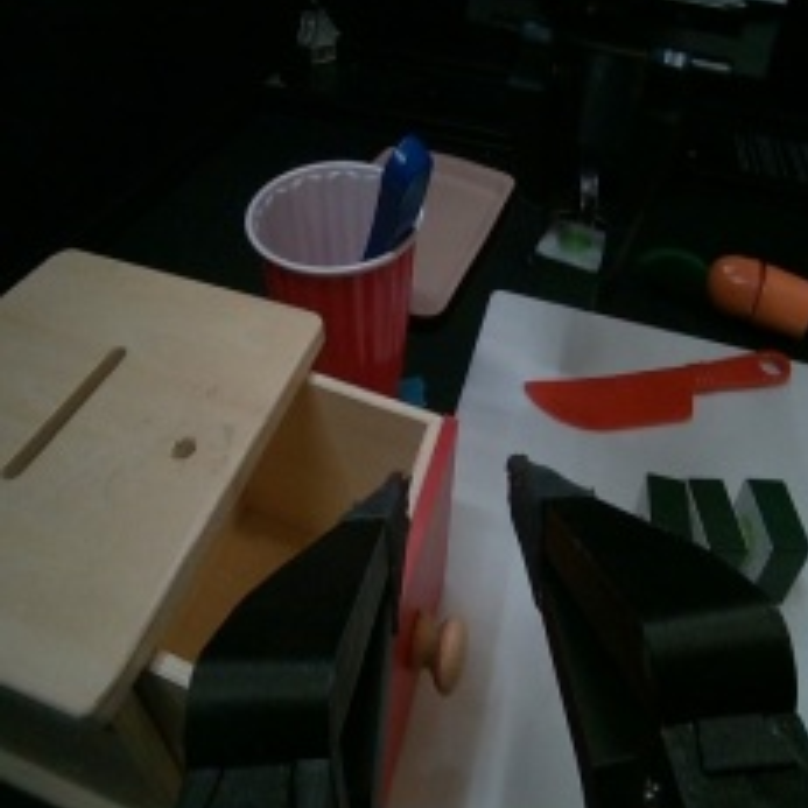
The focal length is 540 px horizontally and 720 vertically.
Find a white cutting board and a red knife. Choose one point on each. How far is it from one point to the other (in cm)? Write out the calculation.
White cutting board: pixel (491, 764), depth: about 24.5 cm
Red knife: pixel (662, 393), depth: about 38.7 cm
Gap in the image plane: about 18.7 cm
Depth gap = 38.7 - 24.5 = 14.2 cm
Total distance = sqrt(gap in the image plane^2 + depth gap^2) = sqrt(18.7^2 + 14.2^2) = 23.5 cm
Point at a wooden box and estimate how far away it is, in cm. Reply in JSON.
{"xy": [169, 442], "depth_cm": 20.2}
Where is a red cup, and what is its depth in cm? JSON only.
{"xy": [309, 225], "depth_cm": 34.8}
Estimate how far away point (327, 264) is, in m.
0.365
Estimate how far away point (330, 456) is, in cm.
26.1
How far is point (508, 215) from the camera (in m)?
0.541
